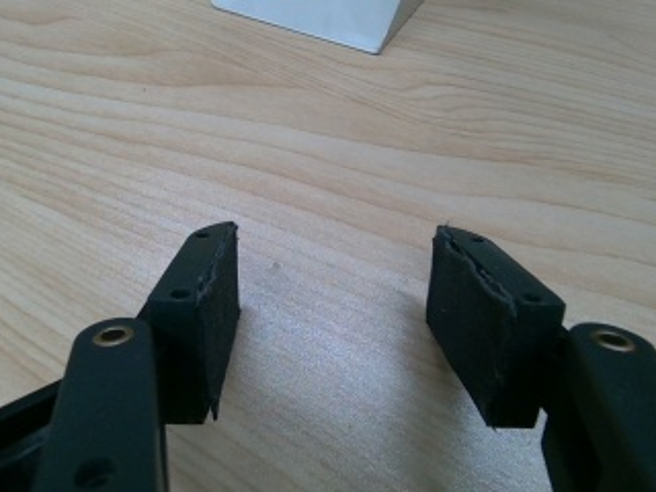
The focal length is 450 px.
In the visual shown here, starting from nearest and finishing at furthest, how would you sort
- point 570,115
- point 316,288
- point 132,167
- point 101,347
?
point 101,347
point 316,288
point 132,167
point 570,115

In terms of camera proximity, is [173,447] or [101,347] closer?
[101,347]

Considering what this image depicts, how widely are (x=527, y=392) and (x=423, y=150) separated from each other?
0.296 feet

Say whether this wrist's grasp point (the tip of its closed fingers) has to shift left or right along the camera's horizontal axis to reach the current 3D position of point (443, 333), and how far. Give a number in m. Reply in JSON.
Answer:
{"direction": "right", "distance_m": 0.024}

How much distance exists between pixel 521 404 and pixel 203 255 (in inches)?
2.30

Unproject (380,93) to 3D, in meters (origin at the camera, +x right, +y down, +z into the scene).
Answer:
(0.018, -0.055, 0.161)

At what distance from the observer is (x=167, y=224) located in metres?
0.120

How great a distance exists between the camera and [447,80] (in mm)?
168

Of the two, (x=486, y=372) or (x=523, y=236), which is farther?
(x=523, y=236)

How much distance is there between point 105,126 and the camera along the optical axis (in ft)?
0.466

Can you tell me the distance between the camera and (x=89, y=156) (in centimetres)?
13.4

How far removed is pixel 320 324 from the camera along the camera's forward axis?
106 millimetres

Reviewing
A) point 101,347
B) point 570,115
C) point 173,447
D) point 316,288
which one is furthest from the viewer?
point 570,115

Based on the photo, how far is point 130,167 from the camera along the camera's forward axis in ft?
0.433

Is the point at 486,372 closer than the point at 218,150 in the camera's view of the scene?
Yes

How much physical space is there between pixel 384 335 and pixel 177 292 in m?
0.055

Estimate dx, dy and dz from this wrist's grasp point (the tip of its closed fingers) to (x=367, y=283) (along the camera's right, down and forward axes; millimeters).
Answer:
(9, 3, 1)

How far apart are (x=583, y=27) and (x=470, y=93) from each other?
7.6 cm

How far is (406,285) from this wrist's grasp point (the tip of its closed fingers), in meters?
0.019

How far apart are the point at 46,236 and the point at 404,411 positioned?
10.1cm

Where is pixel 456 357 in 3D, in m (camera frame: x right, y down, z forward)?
(0.025, 0.022, 0.089)

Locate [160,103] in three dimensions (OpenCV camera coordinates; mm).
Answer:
(-58, -49, 151)

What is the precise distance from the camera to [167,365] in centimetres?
6.8

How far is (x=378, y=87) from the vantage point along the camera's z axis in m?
0.163

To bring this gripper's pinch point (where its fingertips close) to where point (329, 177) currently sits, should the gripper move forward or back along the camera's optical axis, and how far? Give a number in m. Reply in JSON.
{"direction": "forward", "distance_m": 0.022}

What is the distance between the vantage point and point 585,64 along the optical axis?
181 millimetres

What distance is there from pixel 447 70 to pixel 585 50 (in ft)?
0.203
